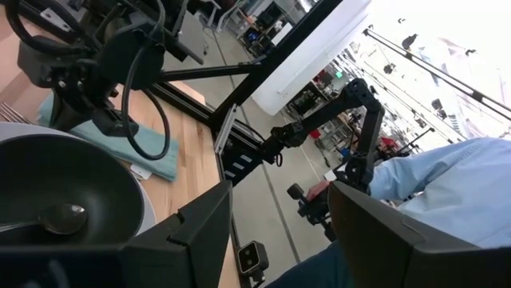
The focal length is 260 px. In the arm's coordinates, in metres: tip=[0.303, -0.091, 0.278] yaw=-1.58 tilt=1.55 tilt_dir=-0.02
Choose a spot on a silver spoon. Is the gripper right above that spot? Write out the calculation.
Silver spoon: pixel (62, 217)
Going straight down, the gripper lands: below the picture
Offset right in the picture ~ -0.086 m
Offset up in the picture ~ 0.159 m
Picture right, in the arm's axes = (cos(yaw), sin(yaw)) = (cos(-1.58), sin(-1.58)) = (-0.009, -1.000)
Picture up, in the arm's axes = (-sin(yaw), cos(yaw)) = (1.000, -0.009)
Move = offset right * picture right + offset up * picture up = -0.086 * (-0.009, -1.000) + 0.159 * (1.000, -0.009) = (0.160, 0.085) m
Goal = tip + move = (0.303, -0.091) + (0.160, 0.085) = (0.463, -0.006) m
Distance to move = sqrt(0.160**2 + 0.085**2) = 0.181 m
Lined up (within 0.02 m)? 0.181 >= 0.02, so no
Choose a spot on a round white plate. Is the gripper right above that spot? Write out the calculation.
Round white plate: pixel (11, 129)
Going straight down, the gripper lands: below the picture
Offset right in the picture ~ -0.204 m
Offset up in the picture ~ 0.208 m
Picture right, in the arm's axes = (cos(yaw), sin(yaw)) = (cos(-1.58), sin(-1.58)) = (-0.009, -1.000)
Picture up, in the arm's axes = (-sin(yaw), cos(yaw)) = (1.000, -0.009)
Move = offset right * picture right + offset up * picture up = -0.204 * (-0.009, -1.000) + 0.208 * (1.000, -0.009) = (0.210, 0.202) m
Goal = tip + move = (0.303, -0.091) + (0.210, 0.202) = (0.513, 0.111) m
Distance to move = sqrt(0.210**2 + 0.202**2) = 0.291 m
Lined up (within 0.02 m)? 0.291 >= 0.02, so no
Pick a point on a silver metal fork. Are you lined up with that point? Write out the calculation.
Silver metal fork: pixel (9, 113)
Going straight down, the gripper lands: below the picture
Offset right in the picture ~ -0.235 m
Offset up in the picture ~ 0.245 m
Picture right, in the arm's axes = (cos(yaw), sin(yaw)) = (cos(-1.58), sin(-1.58)) = (-0.009, -1.000)
Picture up, in the arm's axes = (-sin(yaw), cos(yaw)) = (1.000, -0.009)
Move = offset right * picture right + offset up * picture up = -0.235 * (-0.009, -1.000) + 0.245 * (1.000, -0.009) = (0.247, 0.233) m
Goal = tip + move = (0.303, -0.091) + (0.247, 0.233) = (0.550, 0.142) m
Distance to move = sqrt(0.247**2 + 0.233**2) = 0.340 m
Lined up (within 0.02 m)? 0.340 >= 0.02, so no
